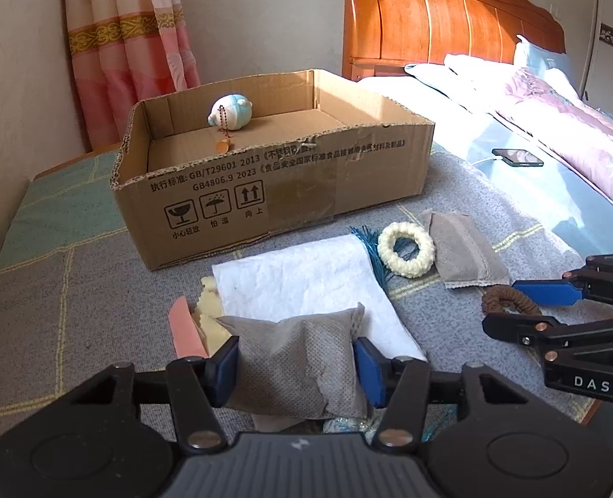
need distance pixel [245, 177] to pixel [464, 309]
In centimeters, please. Around 17.2 cm.
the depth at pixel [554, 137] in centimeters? Somewhere near 67.4 cm.
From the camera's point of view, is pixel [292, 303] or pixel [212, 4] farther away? It's pixel [212, 4].
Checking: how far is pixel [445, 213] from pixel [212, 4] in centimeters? About 113.0 cm apart.
